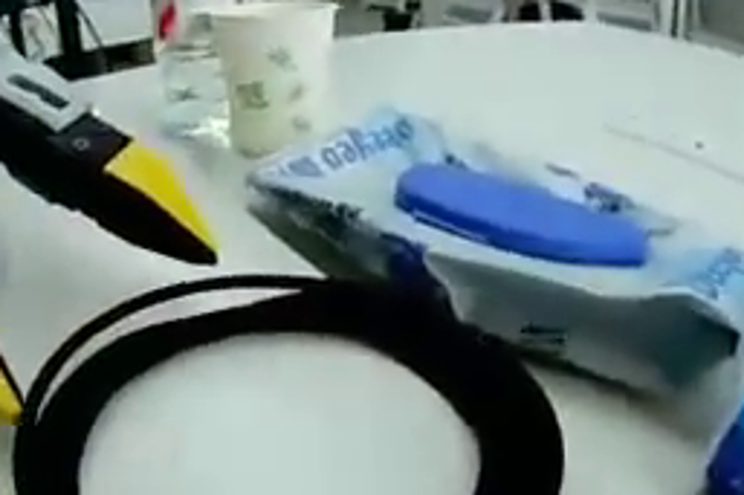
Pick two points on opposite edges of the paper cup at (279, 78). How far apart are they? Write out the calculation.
Real size: about 5.5 cm
Endpoints: (227, 78), (328, 78)
Apparent size = 328 - 227 = 101 px
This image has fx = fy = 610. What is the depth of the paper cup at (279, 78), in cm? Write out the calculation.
Depth = focal length * real size / apparent size = 610 * 5.5 / 101 = 33.2 cm
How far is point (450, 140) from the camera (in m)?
0.315
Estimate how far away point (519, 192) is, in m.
0.239
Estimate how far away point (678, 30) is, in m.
2.177
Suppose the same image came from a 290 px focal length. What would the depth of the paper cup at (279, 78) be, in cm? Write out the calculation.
Depth = focal length * real size / apparent size = 290 * 5.5 / 101 = 15.8 cm
